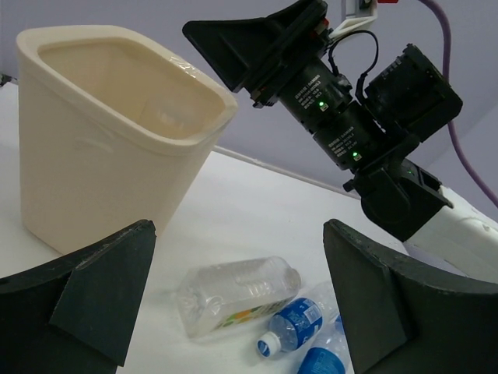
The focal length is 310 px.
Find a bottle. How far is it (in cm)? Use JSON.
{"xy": [219, 296], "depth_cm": 41.2}
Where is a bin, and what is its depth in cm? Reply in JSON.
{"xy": [121, 121], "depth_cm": 26.3}
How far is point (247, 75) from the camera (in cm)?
26.0
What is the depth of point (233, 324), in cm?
44.9
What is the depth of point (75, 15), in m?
0.580
